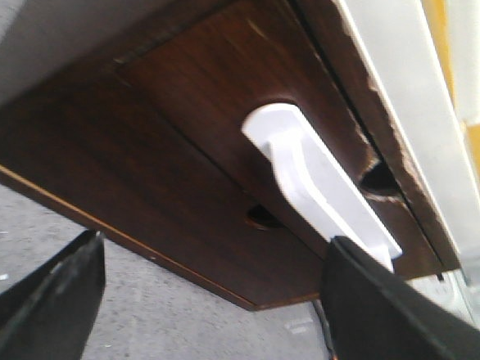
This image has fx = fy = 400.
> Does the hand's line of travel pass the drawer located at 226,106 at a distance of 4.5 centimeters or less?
Yes
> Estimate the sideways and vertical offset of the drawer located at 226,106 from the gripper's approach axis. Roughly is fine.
Right by 1 centimeter, up by 2 centimeters
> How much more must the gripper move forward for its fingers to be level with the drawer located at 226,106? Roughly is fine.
9 centimeters
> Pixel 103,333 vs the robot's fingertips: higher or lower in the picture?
Lower
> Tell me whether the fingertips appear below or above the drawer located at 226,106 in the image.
Below
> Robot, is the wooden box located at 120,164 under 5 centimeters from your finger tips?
No
